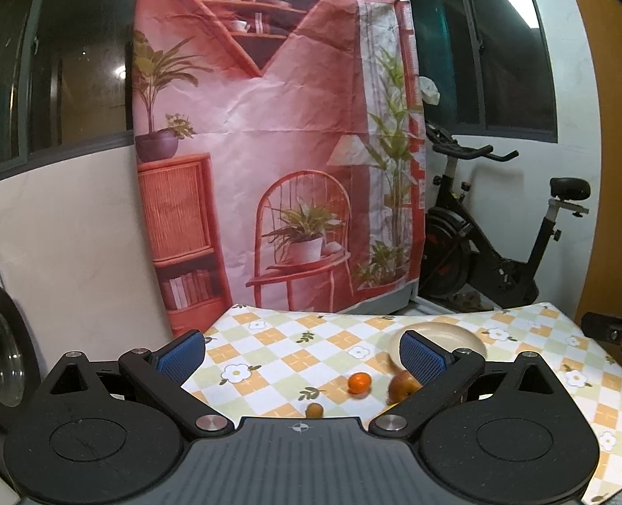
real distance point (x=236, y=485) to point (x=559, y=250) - 175.8 centimetres
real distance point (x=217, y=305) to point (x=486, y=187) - 152.9 centimetres
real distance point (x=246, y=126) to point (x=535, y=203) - 144.0 centimetres
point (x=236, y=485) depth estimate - 4.1 centimetres
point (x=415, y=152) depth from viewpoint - 136.4 centimetres
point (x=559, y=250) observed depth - 120.1 centimetres
